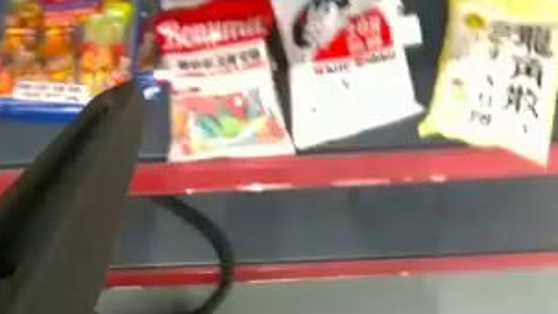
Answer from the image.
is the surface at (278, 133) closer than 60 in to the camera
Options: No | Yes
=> Yes
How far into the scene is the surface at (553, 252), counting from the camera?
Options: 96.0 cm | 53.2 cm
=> 96.0 cm
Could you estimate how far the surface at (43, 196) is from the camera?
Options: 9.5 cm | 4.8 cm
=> 9.5 cm
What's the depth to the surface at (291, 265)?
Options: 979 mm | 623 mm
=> 979 mm
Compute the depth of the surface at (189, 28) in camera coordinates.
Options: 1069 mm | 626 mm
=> 626 mm
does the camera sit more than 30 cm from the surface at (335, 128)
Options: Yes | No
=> Yes
